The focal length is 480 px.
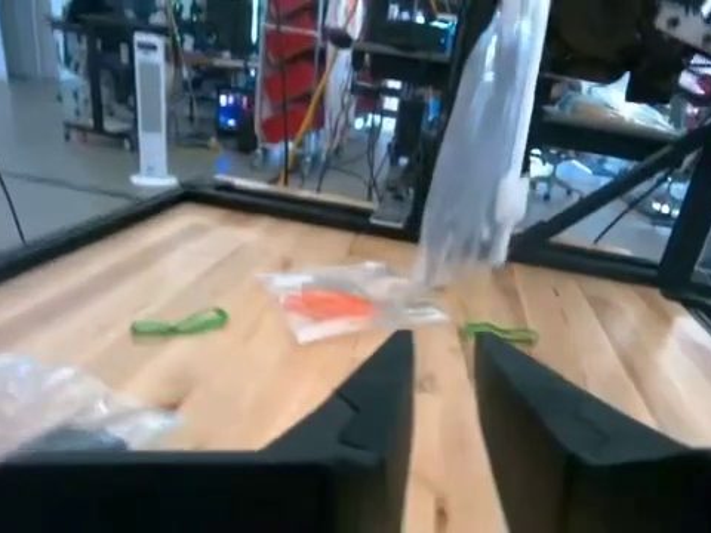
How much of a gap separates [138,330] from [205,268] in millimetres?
144

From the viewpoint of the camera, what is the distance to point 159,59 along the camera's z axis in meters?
3.304

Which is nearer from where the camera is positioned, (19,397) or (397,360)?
(397,360)

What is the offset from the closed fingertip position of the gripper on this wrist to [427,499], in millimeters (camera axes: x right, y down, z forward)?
(22, 117, 170)

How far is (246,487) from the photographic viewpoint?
35mm

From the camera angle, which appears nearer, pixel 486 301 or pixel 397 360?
pixel 397 360

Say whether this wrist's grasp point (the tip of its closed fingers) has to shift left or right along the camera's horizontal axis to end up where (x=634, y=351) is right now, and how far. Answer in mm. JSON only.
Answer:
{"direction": "right", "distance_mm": 276}

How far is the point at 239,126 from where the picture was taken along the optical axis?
4301 millimetres

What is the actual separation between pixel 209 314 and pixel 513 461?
412mm

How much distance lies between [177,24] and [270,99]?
1140mm

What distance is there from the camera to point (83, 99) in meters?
4.358

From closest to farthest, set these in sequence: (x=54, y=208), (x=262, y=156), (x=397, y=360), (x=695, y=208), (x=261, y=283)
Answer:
(x=397, y=360) < (x=261, y=283) < (x=695, y=208) < (x=54, y=208) < (x=262, y=156)

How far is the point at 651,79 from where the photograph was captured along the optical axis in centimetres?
26.8

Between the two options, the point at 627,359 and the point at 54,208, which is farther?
the point at 54,208

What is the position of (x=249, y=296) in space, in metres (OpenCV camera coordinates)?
(-0.106, 0.031, 0.500)

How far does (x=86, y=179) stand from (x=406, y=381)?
3854 mm

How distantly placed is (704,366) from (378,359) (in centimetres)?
53.1

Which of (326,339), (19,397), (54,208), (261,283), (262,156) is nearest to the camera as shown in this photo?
(19,397)

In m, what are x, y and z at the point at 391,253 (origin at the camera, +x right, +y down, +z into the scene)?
(0.052, -0.017, 0.664)

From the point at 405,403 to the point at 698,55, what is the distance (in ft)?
0.917

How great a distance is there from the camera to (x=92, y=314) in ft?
1.430

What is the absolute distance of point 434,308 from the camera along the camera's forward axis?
20.26 inches

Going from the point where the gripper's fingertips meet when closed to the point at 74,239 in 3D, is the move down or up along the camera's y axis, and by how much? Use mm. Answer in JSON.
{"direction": "up", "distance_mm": 50}

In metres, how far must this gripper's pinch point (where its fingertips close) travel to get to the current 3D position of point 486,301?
0.465

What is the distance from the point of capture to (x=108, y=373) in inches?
14.20

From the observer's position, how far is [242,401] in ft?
1.135

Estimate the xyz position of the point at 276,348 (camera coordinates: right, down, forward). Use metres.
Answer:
(-0.066, 0.070, 0.416)
